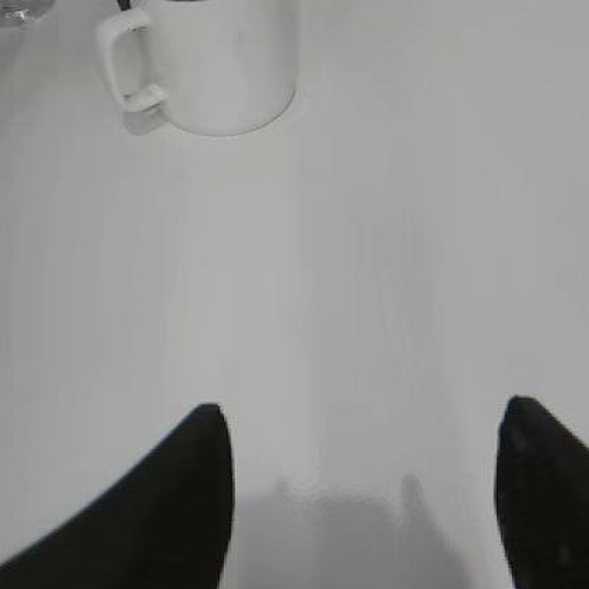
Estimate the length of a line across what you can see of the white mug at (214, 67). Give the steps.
True size ≈ 11.0 cm
Opposite edges: (102, 67), (297, 67)
Size in the image = 297 - 102 = 195 px
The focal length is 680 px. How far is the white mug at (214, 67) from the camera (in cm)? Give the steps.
Distance from the camera = focal length × true size / size in the image = 680 × 11.0 / 195 = 38.4 cm
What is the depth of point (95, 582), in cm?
7.0
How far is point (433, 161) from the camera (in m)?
0.389
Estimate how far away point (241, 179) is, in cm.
38.1
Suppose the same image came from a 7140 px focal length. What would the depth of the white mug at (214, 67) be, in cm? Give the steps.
Distance from the camera = focal length × true size / size in the image = 7140 × 11.0 / 195 = 402.8 cm
